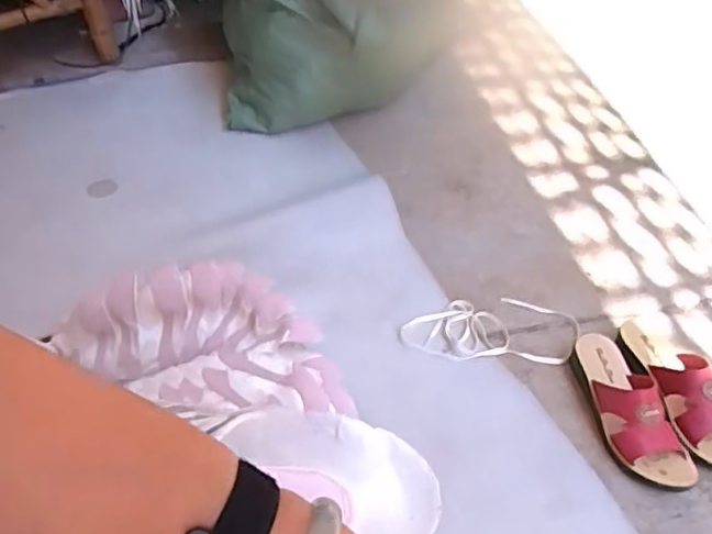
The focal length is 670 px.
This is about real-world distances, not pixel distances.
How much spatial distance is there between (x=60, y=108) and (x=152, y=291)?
2.344 ft

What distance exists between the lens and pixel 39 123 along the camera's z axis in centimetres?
125.2

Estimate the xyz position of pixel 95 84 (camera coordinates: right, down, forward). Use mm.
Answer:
(-526, -369, 1353)

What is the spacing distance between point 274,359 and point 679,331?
62.1 cm

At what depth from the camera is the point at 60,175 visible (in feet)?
3.80

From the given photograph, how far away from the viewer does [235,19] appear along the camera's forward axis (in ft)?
3.94

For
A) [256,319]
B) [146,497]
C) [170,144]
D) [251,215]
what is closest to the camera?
[146,497]

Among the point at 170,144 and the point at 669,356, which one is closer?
the point at 669,356

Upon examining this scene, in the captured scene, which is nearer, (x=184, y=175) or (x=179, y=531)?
(x=179, y=531)

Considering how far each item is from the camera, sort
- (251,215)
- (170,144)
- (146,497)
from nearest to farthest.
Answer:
(146,497), (251,215), (170,144)

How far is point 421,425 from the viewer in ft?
2.95

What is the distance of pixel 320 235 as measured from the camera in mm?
1045

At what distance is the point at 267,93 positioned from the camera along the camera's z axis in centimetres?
120.5

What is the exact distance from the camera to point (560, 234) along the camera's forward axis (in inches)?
44.94

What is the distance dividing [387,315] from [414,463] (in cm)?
43.5

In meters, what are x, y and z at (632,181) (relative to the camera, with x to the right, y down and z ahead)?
(0.510, -0.157, 1.238)

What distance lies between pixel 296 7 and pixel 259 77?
13.5 centimetres

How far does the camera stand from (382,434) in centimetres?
55.1

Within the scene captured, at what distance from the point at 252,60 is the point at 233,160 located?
0.581 ft

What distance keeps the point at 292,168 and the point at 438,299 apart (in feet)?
1.20

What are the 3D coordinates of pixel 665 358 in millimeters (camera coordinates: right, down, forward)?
(424, 126, 921)

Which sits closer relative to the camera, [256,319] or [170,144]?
[256,319]

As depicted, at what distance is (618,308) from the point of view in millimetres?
1024
